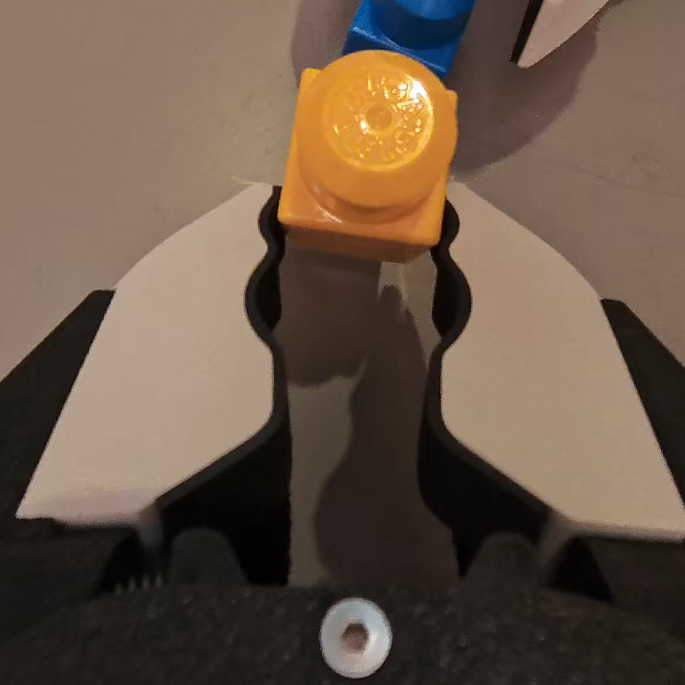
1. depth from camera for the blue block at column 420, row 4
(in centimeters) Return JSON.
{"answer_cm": 13.7}
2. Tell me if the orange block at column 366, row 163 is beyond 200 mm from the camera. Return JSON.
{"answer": false}
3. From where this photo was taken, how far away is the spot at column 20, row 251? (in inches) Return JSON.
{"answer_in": 6.8}
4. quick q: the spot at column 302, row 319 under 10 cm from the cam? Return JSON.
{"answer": false}
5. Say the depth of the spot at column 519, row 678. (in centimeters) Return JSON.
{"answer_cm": 5.3}
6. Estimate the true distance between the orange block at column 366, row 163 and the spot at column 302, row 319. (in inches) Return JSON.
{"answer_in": 4.0}
